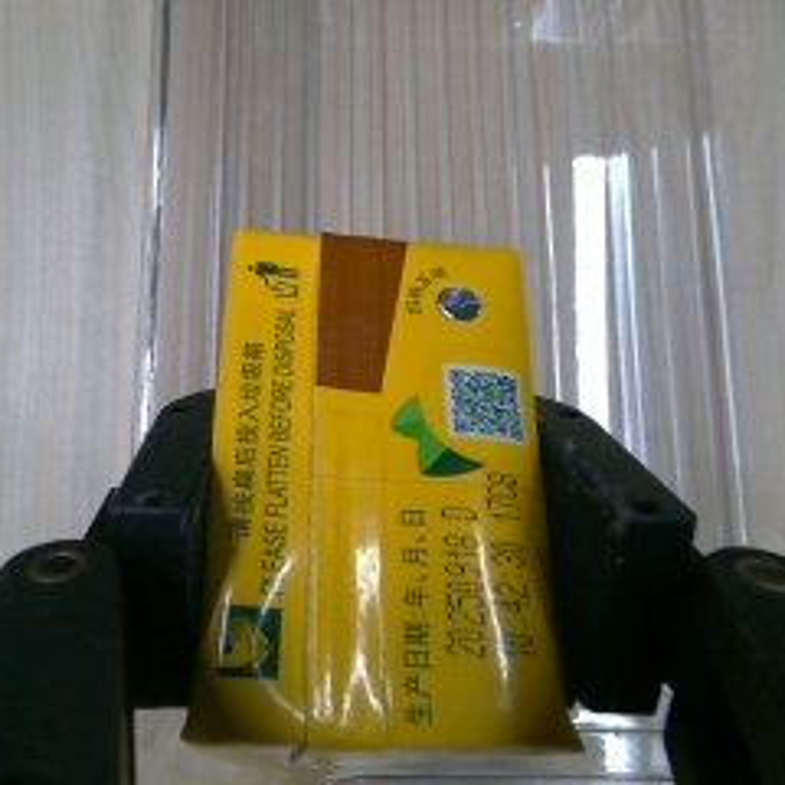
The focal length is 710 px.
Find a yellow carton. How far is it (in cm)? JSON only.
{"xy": [377, 645], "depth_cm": 6.6}
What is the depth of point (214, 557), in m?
0.070
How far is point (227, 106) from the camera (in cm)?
22.3
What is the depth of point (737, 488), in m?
0.199
